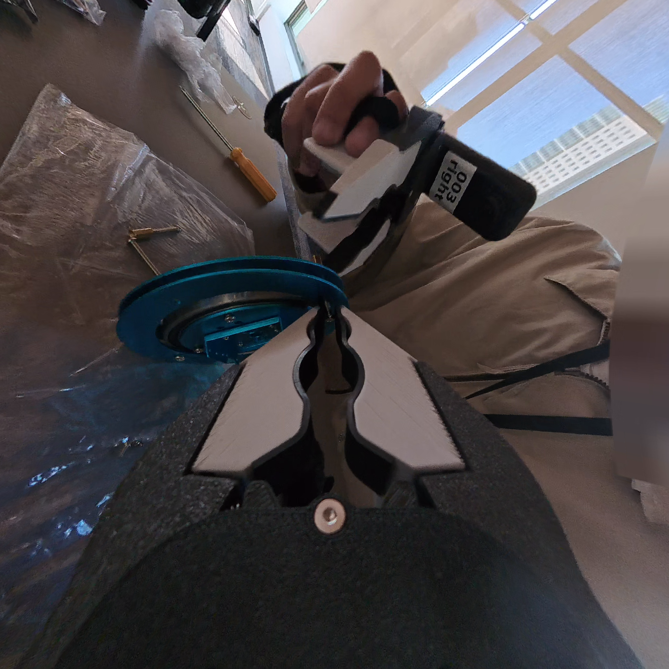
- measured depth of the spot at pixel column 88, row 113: 20.7 centimetres
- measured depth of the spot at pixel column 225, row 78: 44.1 centimetres
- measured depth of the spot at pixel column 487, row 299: 29.4 centimetres
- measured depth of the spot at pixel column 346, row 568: 4.5 centimetres
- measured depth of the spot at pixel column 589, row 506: 21.4 centimetres
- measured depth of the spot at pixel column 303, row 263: 12.5 centimetres
